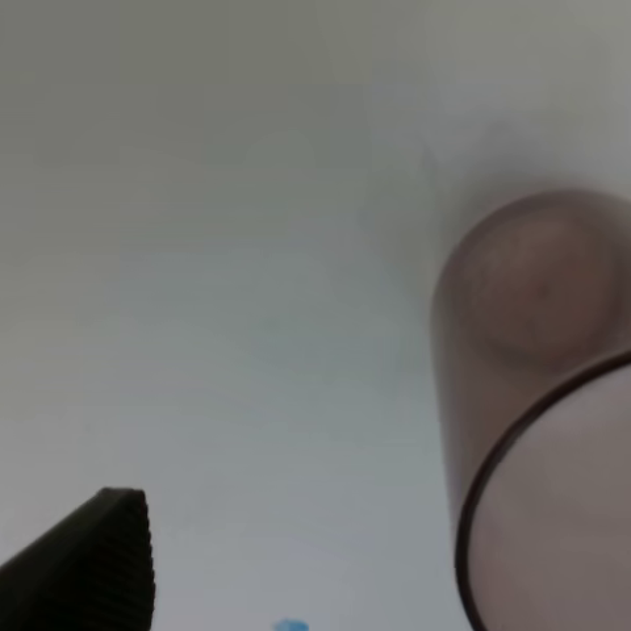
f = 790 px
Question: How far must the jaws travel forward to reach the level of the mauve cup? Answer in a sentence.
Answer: Counting only the direction the gripper points, the mauve cup is ahead of the jaw tips by 75mm.

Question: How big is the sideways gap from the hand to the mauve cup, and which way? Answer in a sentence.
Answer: I need to move sideways to line up with the mauve cup, and the move is 44mm right.

